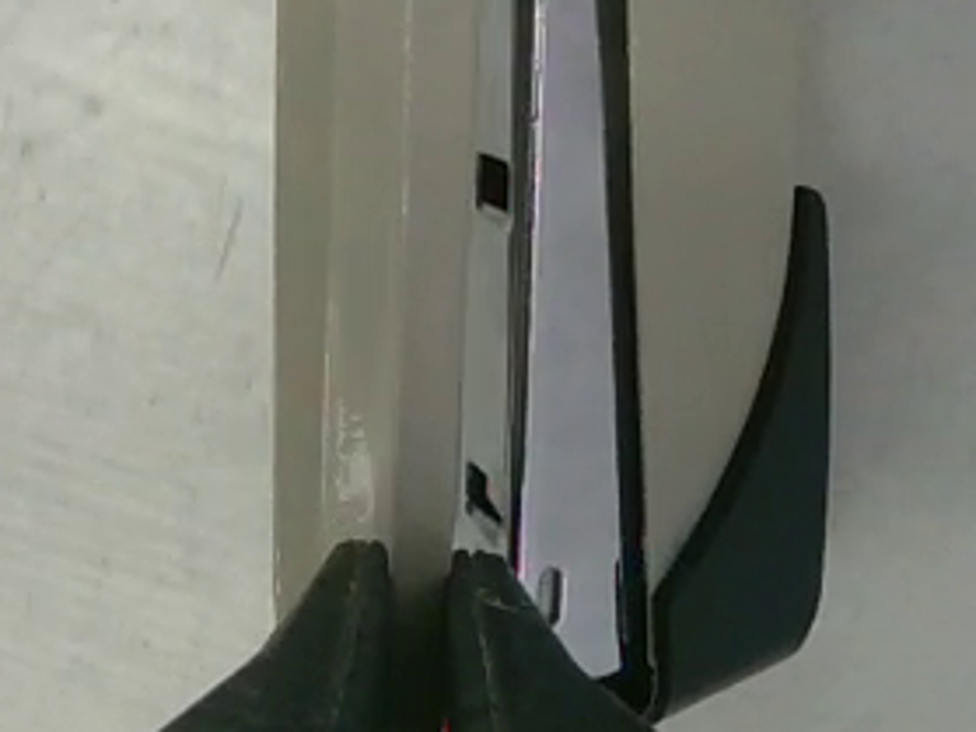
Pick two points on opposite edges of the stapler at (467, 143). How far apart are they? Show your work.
Real size ≈ 5.1 cm
Edges: (278, 143), (799, 143)
Apparent size = 799 − 278 = 521 px
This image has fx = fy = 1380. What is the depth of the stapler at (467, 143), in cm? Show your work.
Distance = focal length × real size ÷ apparent size = 1380 × 5.1 ÷ 521 = 13.5 cm
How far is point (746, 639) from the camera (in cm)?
14.8
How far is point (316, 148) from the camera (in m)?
0.131
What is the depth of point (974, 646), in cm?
19.4
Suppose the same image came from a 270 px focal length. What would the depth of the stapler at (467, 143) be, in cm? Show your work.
Distance = focal length × real size ÷ apparent size = 270 × 5.1 ÷ 521 = 2.6 cm
